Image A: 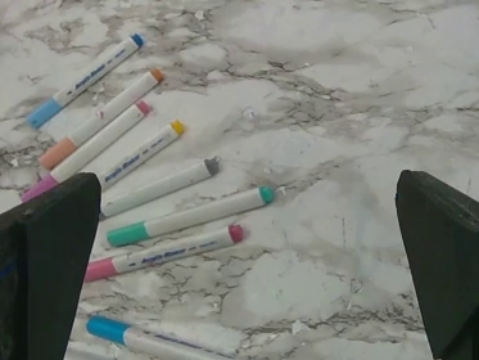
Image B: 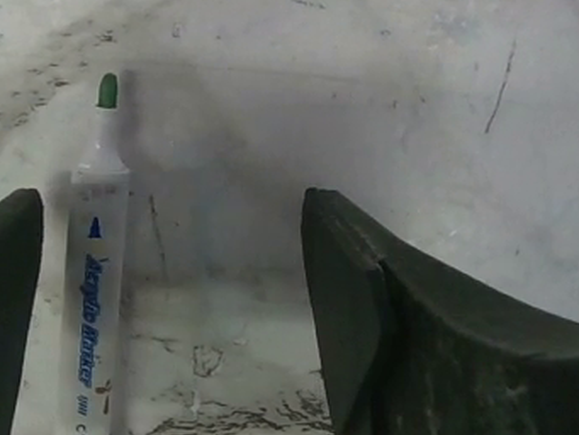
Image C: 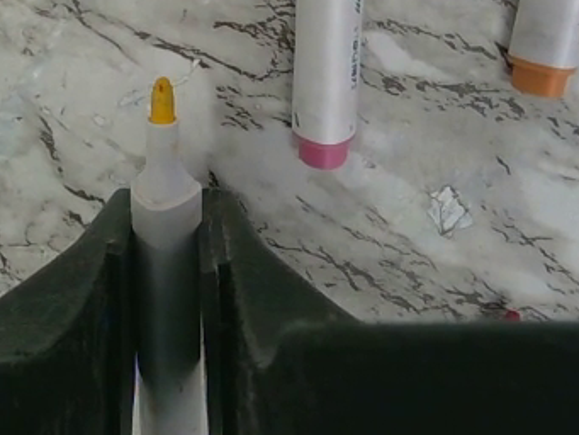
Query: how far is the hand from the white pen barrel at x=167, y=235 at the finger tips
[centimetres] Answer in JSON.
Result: {"estimate_cm": 3.6}
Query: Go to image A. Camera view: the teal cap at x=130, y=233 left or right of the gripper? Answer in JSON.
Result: {"estimate": "left"}
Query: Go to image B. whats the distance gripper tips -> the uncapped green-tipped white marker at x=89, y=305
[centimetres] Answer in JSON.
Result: {"estimate_cm": 3.2}
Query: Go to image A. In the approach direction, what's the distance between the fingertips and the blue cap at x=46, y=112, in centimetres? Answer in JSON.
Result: {"estimate_cm": 20.7}
